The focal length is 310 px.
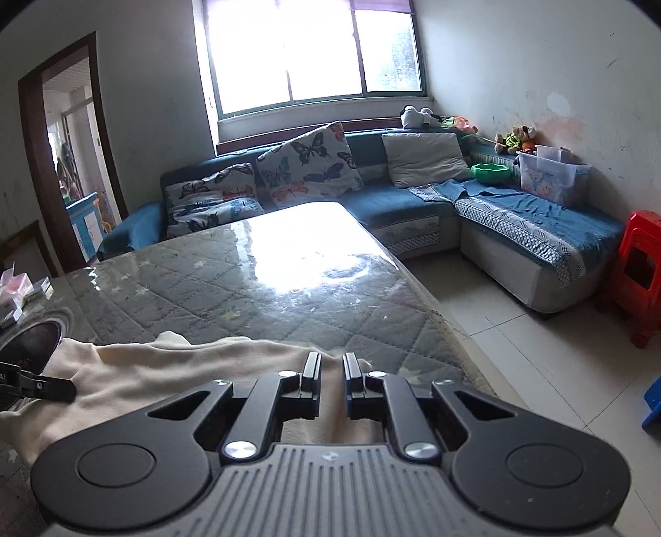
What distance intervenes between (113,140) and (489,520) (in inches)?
98.21

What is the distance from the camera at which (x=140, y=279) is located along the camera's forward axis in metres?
0.436

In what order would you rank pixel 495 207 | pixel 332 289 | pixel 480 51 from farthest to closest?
pixel 480 51 → pixel 495 207 → pixel 332 289

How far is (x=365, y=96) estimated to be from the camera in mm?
2527

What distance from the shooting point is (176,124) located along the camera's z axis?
1.735m

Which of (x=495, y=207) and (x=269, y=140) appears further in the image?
(x=269, y=140)

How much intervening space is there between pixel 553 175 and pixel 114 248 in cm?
231.5

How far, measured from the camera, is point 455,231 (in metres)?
1.625

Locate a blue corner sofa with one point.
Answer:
(413, 207)

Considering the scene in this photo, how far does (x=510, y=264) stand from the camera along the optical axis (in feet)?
4.110

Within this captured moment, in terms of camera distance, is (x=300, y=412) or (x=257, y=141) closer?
(x=300, y=412)

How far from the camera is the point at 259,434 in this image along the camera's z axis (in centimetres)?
6.2

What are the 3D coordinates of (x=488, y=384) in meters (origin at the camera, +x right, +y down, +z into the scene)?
(0.112, 0.069, 0.189)

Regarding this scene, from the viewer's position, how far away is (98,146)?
10.099 feet

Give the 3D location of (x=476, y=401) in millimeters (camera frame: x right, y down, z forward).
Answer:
(41, 32, 75)

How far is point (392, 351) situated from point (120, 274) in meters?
0.495

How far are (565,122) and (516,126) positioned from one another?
466 mm

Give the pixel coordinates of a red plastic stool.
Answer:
(640, 273)

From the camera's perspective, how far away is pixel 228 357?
21.3cm
